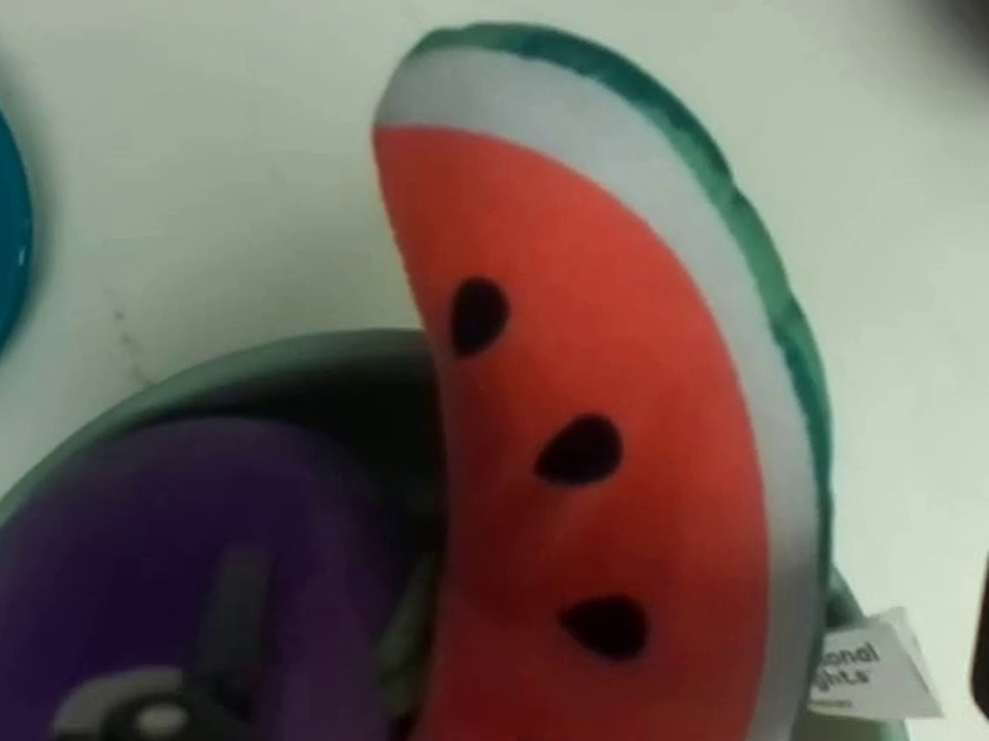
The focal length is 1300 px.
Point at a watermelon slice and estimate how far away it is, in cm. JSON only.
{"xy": [628, 372], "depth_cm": 14.7}
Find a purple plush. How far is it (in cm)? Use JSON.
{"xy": [204, 487], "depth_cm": 17.6}
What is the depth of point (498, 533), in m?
0.160
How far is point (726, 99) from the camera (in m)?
0.286
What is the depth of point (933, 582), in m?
0.293
